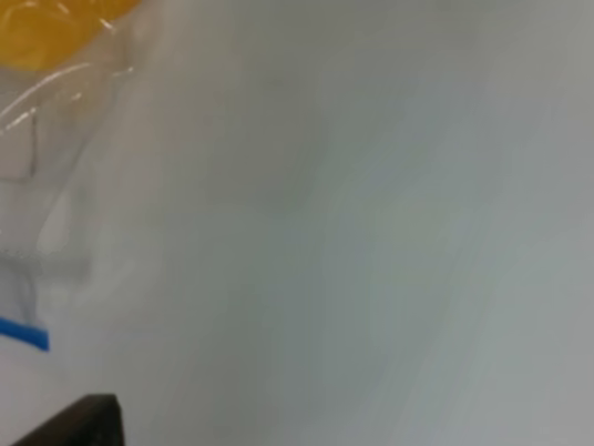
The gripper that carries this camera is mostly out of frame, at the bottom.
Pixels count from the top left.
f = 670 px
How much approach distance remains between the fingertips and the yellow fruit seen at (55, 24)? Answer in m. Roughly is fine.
Along the gripper's pointing direction, the yellow fruit seen at (55, 24) lies ahead of the fingertips by 0.24 metres.

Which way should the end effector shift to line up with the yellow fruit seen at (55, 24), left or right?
With respect to the fingers, the yellow fruit seen at (55, 24) is located on the left.

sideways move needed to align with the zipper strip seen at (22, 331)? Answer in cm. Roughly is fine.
Relative to the jaws, the side-to-side position of the zipper strip seen at (22, 331) is 16 centimetres left.

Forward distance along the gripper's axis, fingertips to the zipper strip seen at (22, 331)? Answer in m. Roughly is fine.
To be level with the zipper strip seen at (22, 331), the gripper must still advance 0.19 metres.

